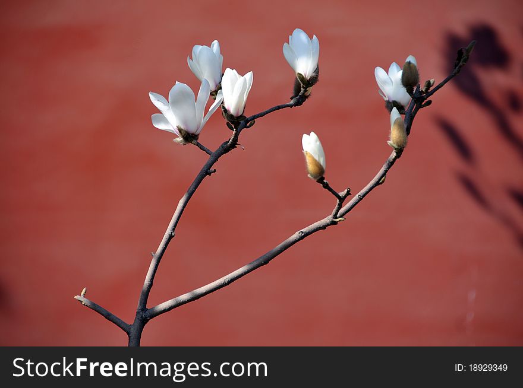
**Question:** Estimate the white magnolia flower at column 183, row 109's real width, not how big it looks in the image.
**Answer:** Approximately 9.7cm

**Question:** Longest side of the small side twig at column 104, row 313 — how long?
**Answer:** Approximately 8.5cm

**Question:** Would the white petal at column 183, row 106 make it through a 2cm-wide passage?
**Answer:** No

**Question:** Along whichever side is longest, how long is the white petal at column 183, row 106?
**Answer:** Approximately 6.8cm

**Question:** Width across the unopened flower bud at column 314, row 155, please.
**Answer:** Approximately 2.4cm

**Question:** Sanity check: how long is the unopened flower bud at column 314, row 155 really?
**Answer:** Approximately 5.6cm

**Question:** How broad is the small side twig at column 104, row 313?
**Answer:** Approximately 1.0cm

